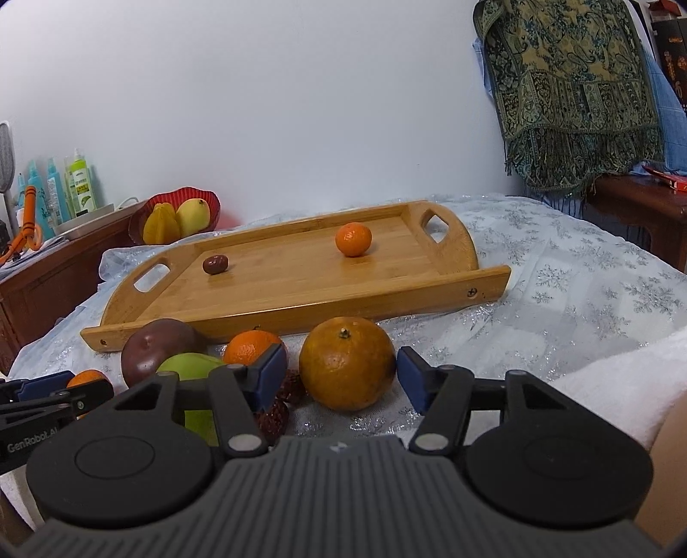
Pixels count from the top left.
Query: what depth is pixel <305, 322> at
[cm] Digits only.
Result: 22.2
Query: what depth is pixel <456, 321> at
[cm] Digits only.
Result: 21.0
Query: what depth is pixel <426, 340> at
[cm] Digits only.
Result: 20.1
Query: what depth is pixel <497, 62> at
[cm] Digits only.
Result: 57.8
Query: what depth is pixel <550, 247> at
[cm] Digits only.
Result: 29.3
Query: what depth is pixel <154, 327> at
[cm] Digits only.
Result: 19.0
